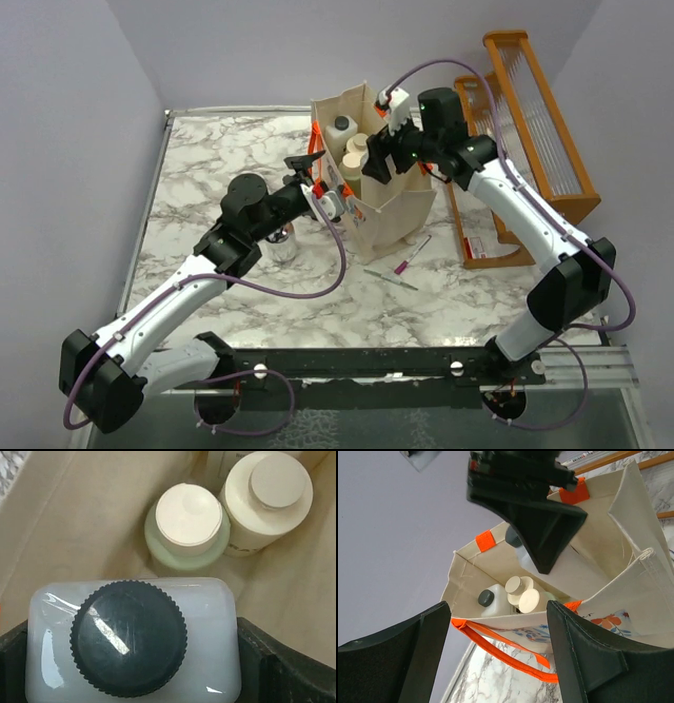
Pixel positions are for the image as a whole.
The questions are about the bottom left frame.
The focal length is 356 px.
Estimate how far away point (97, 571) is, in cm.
26.0
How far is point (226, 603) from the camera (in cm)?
12.3
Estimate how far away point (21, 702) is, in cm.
11.6
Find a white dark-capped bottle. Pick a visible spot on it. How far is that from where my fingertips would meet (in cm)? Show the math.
Where the fingertips would meet: pixel (135, 622), depth: about 14.9 cm
White dark-capped bottle: pixel (129, 636), depth: about 10.4 cm
Ahead = object depth - fingertip depth = 10.4 - 14.9 = -4.5 cm
Right of the fingertips: about 0.0 cm
Down from the fingertips: about -0.1 cm
Straight-line distance = sqrt(ahead^2 + right^2 + down^2) = sqrt((-4.5)^2 + 0.0^2 + (-0.1)^2) = 4.5 cm
